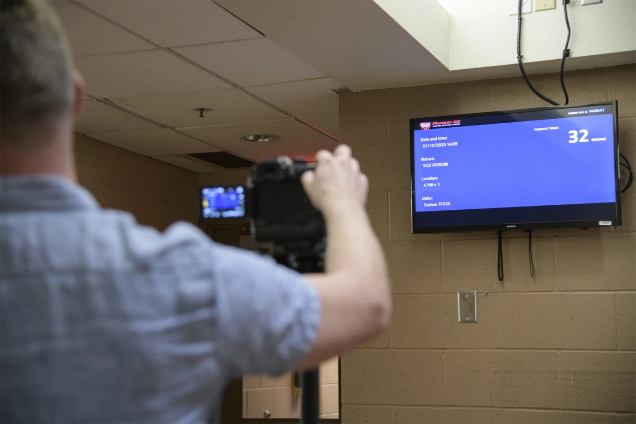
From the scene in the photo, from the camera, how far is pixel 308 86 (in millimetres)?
3695

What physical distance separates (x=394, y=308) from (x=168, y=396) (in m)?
2.97

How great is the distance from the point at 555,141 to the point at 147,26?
5.94 ft

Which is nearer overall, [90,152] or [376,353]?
[376,353]

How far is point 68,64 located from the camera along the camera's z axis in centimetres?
70

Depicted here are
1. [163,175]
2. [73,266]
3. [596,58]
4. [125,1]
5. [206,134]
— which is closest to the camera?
[73,266]

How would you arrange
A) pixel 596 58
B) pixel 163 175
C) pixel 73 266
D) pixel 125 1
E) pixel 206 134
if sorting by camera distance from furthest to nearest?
pixel 163 175, pixel 206 134, pixel 596 58, pixel 125 1, pixel 73 266

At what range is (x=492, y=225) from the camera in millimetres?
3227

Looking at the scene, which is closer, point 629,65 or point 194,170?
point 629,65

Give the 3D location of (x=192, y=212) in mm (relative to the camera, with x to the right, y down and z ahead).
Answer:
(-1055, 2, 5996)

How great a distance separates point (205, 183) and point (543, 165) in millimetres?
3492

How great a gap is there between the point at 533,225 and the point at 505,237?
9.1 inches

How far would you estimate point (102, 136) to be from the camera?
4828 mm

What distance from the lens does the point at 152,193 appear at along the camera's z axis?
551 centimetres

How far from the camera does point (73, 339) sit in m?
0.62

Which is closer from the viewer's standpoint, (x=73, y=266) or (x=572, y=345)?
(x=73, y=266)

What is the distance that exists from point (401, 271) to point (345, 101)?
940mm

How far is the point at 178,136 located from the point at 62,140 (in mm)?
4218

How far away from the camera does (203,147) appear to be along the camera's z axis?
5.15 meters

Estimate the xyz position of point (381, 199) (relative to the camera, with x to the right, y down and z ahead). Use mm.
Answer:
(321, -64, 3627)

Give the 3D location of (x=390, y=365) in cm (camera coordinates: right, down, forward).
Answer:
(36, 76, 352)

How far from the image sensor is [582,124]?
3113 millimetres

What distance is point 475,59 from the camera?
3.30 m
